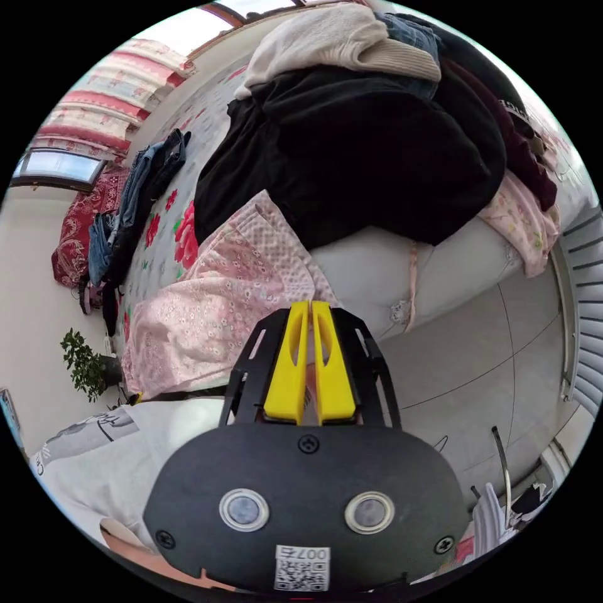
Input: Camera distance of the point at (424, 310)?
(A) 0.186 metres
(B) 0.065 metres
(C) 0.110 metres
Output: A
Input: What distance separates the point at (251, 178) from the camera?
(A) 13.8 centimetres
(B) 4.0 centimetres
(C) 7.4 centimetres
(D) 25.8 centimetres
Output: D
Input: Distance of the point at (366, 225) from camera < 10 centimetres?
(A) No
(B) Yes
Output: A
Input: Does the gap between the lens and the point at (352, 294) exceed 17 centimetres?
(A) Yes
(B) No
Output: A
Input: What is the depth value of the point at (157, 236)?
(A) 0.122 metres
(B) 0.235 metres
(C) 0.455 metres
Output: C
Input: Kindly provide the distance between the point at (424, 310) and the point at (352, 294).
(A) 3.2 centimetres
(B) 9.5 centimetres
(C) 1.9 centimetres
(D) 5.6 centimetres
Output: B
